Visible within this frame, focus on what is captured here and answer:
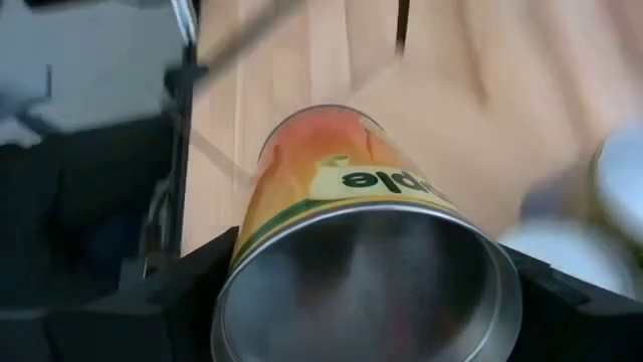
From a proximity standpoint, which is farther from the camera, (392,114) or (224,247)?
(392,114)

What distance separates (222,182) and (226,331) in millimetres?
293

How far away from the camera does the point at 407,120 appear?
29.2cm

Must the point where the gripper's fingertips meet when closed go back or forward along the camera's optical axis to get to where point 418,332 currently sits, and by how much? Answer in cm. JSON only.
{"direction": "back", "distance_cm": 1.9}

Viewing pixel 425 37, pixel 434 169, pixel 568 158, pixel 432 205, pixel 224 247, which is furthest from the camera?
pixel 425 37

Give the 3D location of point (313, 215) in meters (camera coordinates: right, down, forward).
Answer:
(-0.001, 0.006, 0.064)

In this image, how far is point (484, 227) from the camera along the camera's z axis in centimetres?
25.2

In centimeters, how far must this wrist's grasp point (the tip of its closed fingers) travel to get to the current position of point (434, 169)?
18.7

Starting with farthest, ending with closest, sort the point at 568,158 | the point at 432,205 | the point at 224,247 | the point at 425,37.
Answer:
1. the point at 425,37
2. the point at 568,158
3. the point at 224,247
4. the point at 432,205

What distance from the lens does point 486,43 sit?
0.35m

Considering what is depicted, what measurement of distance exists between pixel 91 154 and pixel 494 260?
0.46 m

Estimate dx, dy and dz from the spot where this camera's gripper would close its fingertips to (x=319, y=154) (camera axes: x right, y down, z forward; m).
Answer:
(-0.011, -0.027, -0.018)

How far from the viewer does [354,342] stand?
0.09 metres

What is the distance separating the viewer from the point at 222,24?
42.5 cm

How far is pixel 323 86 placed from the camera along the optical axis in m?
0.37

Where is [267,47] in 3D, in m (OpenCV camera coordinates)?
(-0.066, -0.167, 0.401)

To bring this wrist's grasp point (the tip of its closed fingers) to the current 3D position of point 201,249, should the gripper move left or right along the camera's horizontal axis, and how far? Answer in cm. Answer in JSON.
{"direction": "left", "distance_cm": 4.2}

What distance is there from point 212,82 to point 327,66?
0.14m

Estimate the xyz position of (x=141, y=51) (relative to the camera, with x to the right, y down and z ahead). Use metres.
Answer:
(-0.257, -0.187, 0.460)

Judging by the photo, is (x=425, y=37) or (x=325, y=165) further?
(x=425, y=37)

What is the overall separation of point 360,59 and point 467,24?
128 mm

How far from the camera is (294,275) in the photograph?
0.10 metres

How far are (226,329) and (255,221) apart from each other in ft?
0.09

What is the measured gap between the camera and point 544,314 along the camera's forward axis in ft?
0.21

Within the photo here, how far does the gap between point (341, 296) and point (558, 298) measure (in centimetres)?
5.6

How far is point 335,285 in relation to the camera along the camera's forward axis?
9.9 cm

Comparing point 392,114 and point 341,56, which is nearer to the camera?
point 392,114
